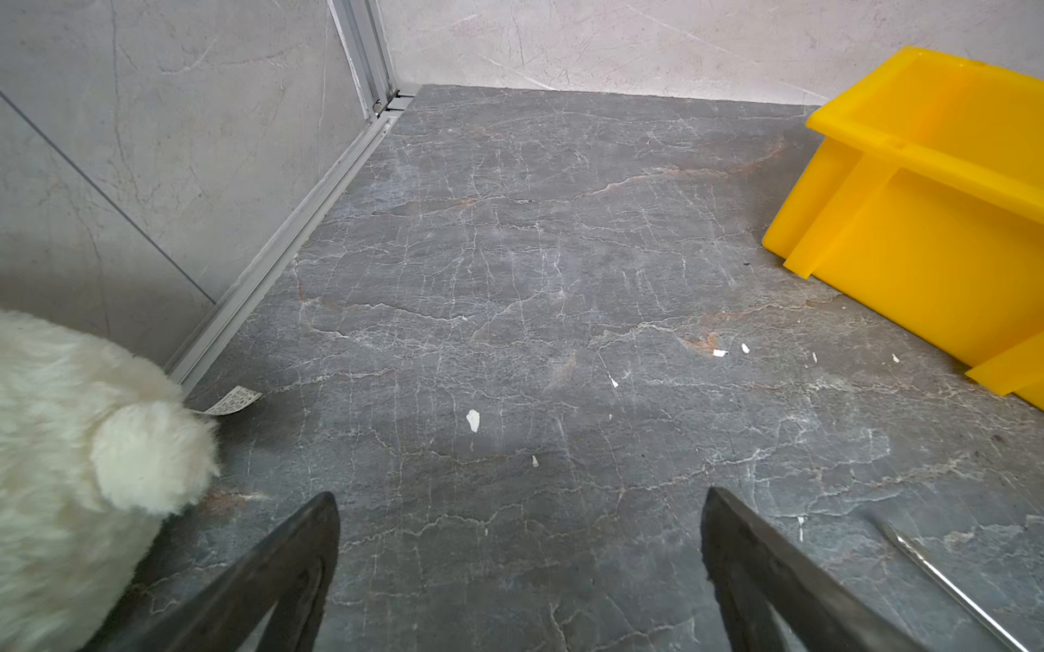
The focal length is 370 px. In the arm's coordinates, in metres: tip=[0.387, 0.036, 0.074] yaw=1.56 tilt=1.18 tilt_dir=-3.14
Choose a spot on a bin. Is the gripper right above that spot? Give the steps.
Bin: at (911, 215)
Where the gripper would land: (525, 567)
Gap right in the picture ≈ 0.180 m
Gap up in the picture ≈ 0.115 m
Picture right, in the arm's axes = (cos(yaw), sin(yaw)) = (cos(1.56), sin(1.56)) = (0.011, 1.000)
Picture up, in the arm's axes = (-sin(yaw), cos(yaw)) = (-1.000, 0.011)
Move = gap right × picture right + gap up × picture up = 0.180 × (0.011, 1.000) + 0.115 × (-1.000, 0.011) = (-0.113, 0.181) m
New position = tip + move = (0.387, 0.036) + (-0.113, 0.181) = (0.274, 0.217) m
Distance to move = √((-0.113)² + 0.181²) = 0.213 m
Lined up (within 0.02 m)? 0.213 ≥ 0.02, so no
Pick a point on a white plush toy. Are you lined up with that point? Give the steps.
White plush toy: at (106, 451)
Where the gripper would land: (525, 567)
Gap right in the picture ≈ -0.126 m
Gap up in the picture ≈ 0.023 m
Picture right, in the arm's axes = (cos(yaw), sin(yaw)) = (cos(1.56), sin(1.56)) = (0.011, 1.000)
Picture up, in the arm's axes = (-sin(yaw), cos(yaw)) = (-1.000, 0.011)
Move = gap right × picture right + gap up × picture up = -0.126 × (0.011, 1.000) + 0.023 × (-1.000, 0.011) = (-0.024, -0.126) m
New position = tip + move = (0.387, 0.036) + (-0.024, -0.126) = (0.363, -0.090) m
Distance to move = √((-0.024)² + (-0.126)²) = 0.128 m
Lined up (within 0.02 m)? 0.128 ≥ 0.02, so no
